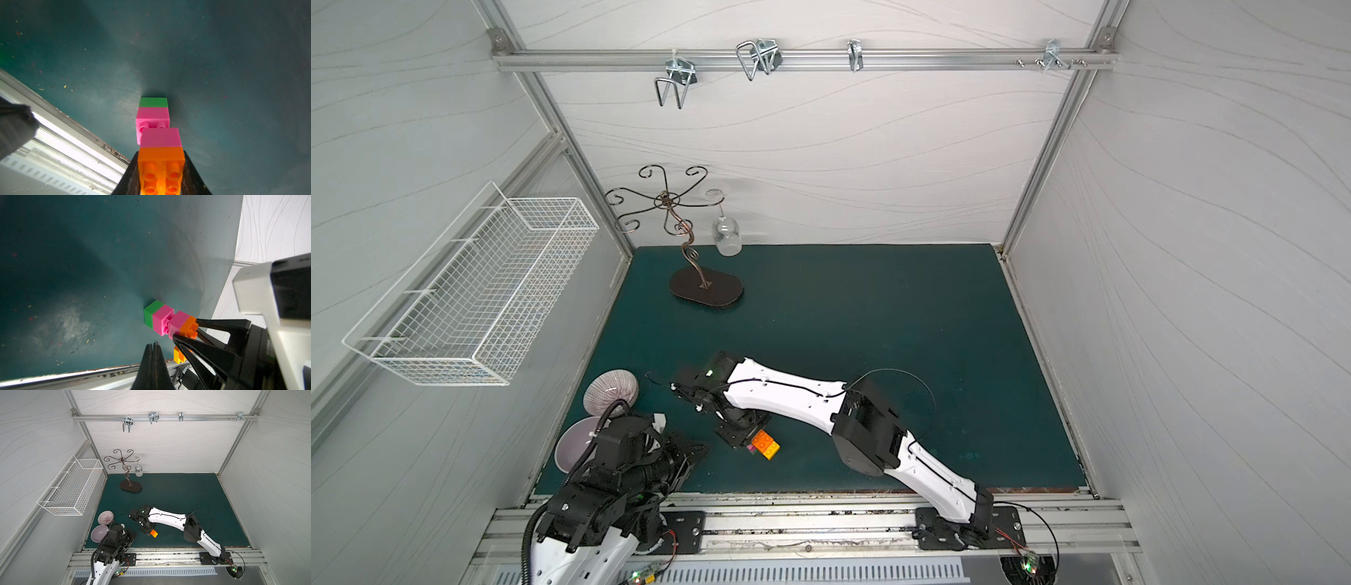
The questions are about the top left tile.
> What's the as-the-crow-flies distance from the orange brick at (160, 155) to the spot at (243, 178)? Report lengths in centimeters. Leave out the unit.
25.7
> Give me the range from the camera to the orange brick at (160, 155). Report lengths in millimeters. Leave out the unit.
70
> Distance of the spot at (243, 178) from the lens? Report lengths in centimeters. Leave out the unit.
21.9
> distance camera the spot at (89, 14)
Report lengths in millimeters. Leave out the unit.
98
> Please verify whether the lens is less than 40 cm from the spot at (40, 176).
yes
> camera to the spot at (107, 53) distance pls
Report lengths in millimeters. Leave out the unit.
113
